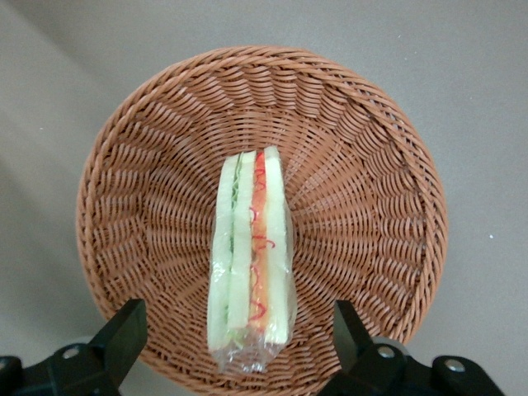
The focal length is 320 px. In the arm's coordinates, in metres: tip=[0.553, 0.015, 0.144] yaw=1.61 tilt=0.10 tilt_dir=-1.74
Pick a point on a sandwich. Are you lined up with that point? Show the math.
Sandwich: at (252, 255)
Spot straight below the gripper: (251, 280)
Gap right in the image ≈ -0.001 m
Gap up in the image ≈ 0.012 m
Image right, in the arm's axes = (cos(yaw), sin(yaw)) = (cos(1.61), sin(1.61)) = (-0.039, 0.999)
Image up, in the arm's axes = (-sin(yaw), cos(yaw)) = (-0.999, -0.039)
Move = gap right · image right + gap up · image up = -0.001 · (-0.039, 0.999) + 0.012 · (-0.999, -0.039) = (-0.012, -0.001) m
New position = tip + move = (0.553, 0.015) + (-0.012, -0.001) = (0.541, 0.014) m
Length of the move = √((-0.012)² + (-0.001)²) = 0.012 m
Lined up (within 0.02 m)? 0.012 < 0.02, so yes
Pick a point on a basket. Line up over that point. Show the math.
Basket: at (148, 205)
Spot straight below the gripper: (251, 280)
Gap right in the image ≈ -0.109 m
Gap up in the image ≈ 0.030 m
Image right, in the arm's axes = (cos(yaw), sin(yaw)) = (cos(1.61), sin(1.61)) = (-0.039, 0.999)
Image up, in the arm's axes = (-sin(yaw), cos(yaw)) = (-0.999, -0.039)
Move = gap right · image right + gap up · image up = -0.109 · (-0.039, 0.999) + 0.030 · (-0.999, -0.039) = (-0.026, -0.110) m
New position = tip + move = (0.553, 0.015) + (-0.026, -0.110) = (0.527, -0.095) m
Length of the move = √((-0.026)² + (-0.110)²) = 0.113 m
Lined up before moving (within 0.02 m)? 0.113 ≥ 0.02, so no
